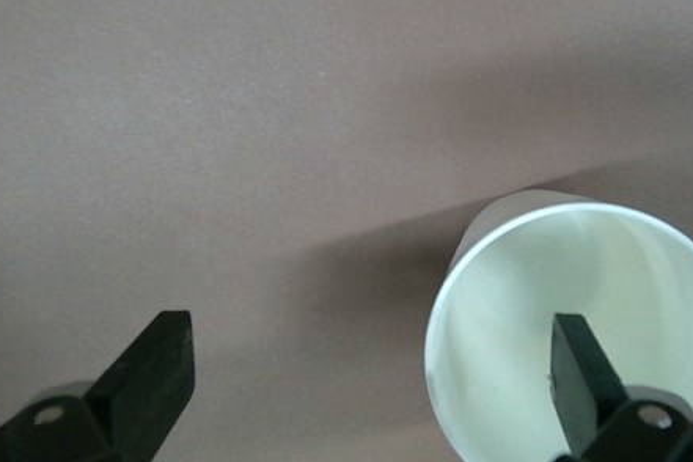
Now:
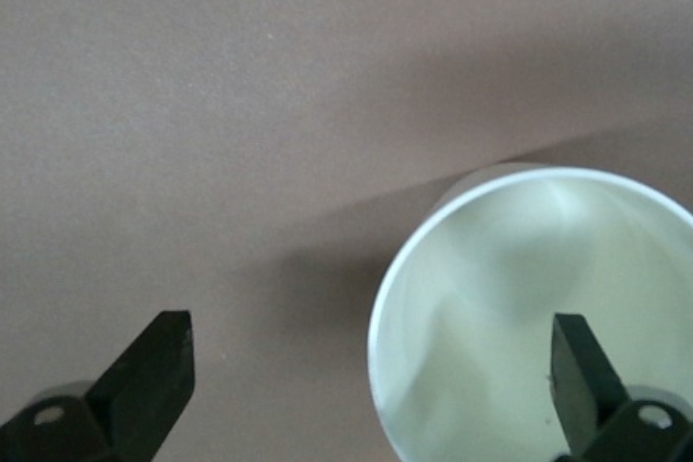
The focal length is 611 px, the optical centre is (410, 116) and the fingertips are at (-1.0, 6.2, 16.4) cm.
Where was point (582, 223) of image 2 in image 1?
[597, 247]
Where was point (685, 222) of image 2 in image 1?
[689, 249]
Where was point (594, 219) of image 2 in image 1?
[609, 241]
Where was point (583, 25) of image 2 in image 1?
[594, 51]
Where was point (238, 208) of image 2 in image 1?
[291, 225]
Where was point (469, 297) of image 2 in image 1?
[497, 311]
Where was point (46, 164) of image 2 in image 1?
[120, 183]
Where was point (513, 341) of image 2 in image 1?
[533, 348]
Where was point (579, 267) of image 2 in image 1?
[593, 285]
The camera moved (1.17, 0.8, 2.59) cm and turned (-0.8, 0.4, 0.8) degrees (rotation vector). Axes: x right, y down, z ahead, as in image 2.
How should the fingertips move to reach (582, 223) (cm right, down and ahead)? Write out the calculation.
Same point in image 1: (597, 247)
Lens distortion: small
With the camera's turn undone = (597, 247) rotated by (0.8, -0.4, -0.8) degrees = (594, 235)
Shift in x = 594 - 582 = 12 px
Pixels from centre = 594 - 410 = 184 px
Depth = (focal length * move right - pixels from centre * move ahead) / shift = (611 * 1.17 - 184 * 2.59) / 12 = (714.87 - 476.56) / 12 = 238.31 / 12 = 19.9 cm
Right of the camera = (x - centre x) * depth / focal length = (582 - 410) * 19.9 / 611 = 5.6 cm
Down from the camera = (y - centre y) * depth / focal length = (223 - 116) * 19.9 / 611 = 3.5 cm
From the fingertips = (right, down, depth) - fingertips = (5.6, 3.5, 19.9) - (-1.0, 6.2, 16.4) = (6.6, -2.7, 3.5) cm
Would closing now pinch that exact spot? no
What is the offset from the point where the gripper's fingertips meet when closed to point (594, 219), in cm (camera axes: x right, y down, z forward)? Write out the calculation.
Same point in image 1: (609, 241)
Lens distortion: small
With the camera's turn undone = (609, 241) rotated by (0.8, -0.4, -0.8) degrees = (605, 229)
Shift in x = 605 - 594 = 11 px
Pixels from centre = 605 - 410 = 195 px
Depth = (focal length * move right - pixels from centre * move ahead) / shift = (611 * 1.17 - 195 * 2.59) / 11 = (714.87 - 505.05) / 11 = 209.82 / 11 = 19.1 cm
Right of the camera = (x - centre x) * depth / focal length = (594 - 410) * 19.1 / 611 = 5.8 cm
Down from the camera = (y - centre y) * depth / focal length = (219 - 116) * 19.1 / 611 = 3.2 cm
From the fingertips = (right, down, depth) - fingertips = (5.8, 3.2, 19.1) - (-1.0, 6.2, 16.4) = (6.8, -3.0, 2.7) cm
Would closing now pinch that exact spot? no
